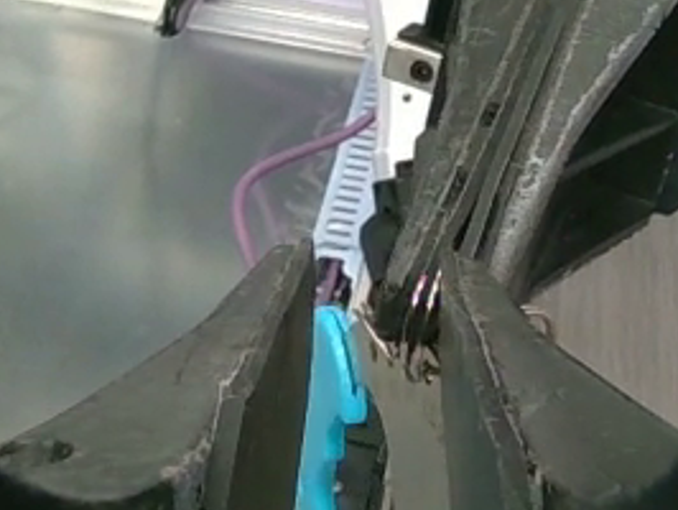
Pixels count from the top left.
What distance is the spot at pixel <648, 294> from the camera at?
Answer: 0.682 m
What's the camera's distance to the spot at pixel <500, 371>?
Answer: 0.096 m
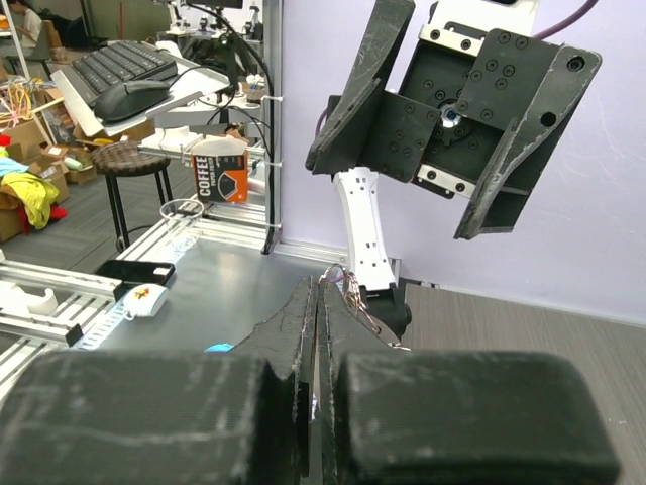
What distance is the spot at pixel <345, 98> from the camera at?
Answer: 0.212 m
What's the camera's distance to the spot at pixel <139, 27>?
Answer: 4.389 m
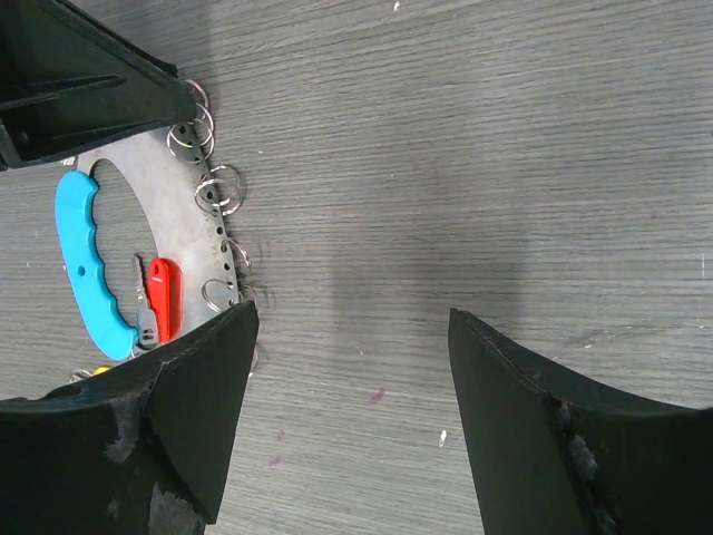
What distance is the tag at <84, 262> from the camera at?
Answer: 0.262 m
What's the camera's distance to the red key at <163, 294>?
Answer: 0.240 m
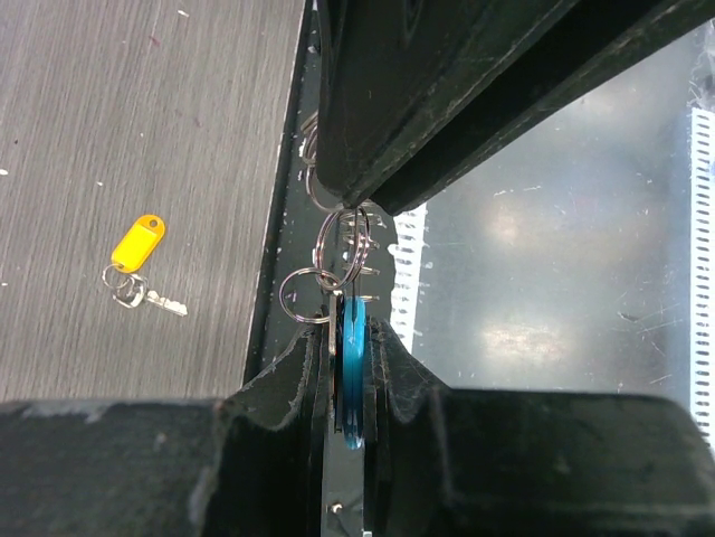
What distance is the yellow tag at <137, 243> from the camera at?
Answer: 0.325 m
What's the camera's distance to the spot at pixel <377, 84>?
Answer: 0.076 m
